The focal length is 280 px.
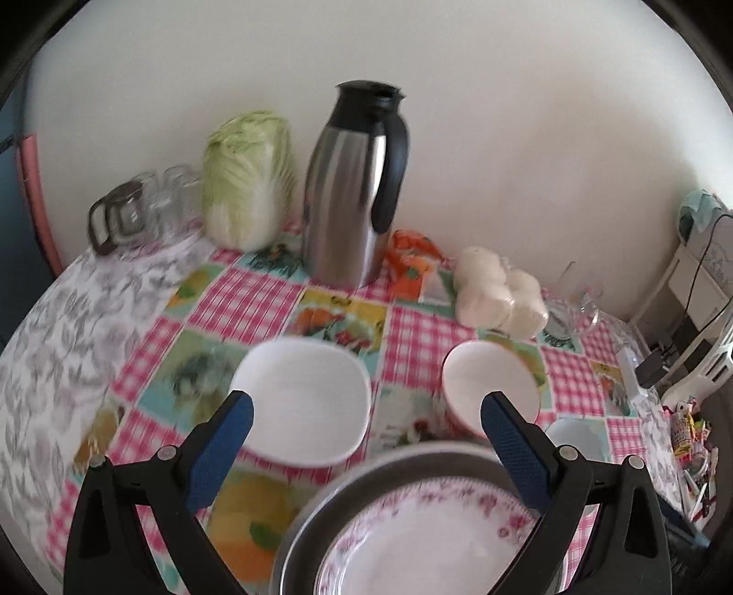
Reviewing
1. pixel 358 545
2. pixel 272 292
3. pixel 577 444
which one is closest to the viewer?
pixel 358 545

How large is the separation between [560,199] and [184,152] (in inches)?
31.27

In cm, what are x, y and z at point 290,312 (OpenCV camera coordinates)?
(-9.4, -0.3, 34.7)

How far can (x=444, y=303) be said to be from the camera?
383mm

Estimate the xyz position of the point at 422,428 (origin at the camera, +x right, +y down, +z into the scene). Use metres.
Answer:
(0.059, 0.117, 0.270)

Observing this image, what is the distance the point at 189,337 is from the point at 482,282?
0.376 m

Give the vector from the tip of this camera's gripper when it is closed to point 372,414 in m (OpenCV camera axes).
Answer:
(0.008, 0.066, 0.142)

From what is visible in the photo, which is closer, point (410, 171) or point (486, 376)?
point (486, 376)

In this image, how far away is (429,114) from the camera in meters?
0.375

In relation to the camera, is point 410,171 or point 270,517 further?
point 410,171

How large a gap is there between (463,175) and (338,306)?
326mm

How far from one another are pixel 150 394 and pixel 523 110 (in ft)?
2.207

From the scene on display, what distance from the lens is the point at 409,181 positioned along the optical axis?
0.463 metres

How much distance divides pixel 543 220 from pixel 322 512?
58.4 cm

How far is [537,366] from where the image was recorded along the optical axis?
35.1cm

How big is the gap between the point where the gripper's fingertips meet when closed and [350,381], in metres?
0.111

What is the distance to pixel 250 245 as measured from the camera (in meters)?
0.391

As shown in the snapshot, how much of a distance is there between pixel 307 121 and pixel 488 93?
31.9 centimetres

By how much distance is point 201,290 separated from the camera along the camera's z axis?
0.341 m

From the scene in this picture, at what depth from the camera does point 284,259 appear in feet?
1.400

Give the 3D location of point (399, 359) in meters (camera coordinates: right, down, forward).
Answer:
(0.039, 0.053, 0.325)

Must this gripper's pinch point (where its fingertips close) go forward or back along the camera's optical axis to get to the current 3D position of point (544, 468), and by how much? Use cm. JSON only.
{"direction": "back", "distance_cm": 7.1}

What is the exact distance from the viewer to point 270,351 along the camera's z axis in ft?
0.773

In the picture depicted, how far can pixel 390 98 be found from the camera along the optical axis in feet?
0.792

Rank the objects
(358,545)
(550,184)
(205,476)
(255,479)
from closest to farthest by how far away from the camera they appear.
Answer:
(205,476) → (358,545) → (255,479) → (550,184)

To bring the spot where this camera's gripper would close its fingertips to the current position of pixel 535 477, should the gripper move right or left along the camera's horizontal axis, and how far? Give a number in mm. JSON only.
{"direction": "right", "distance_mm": 51}
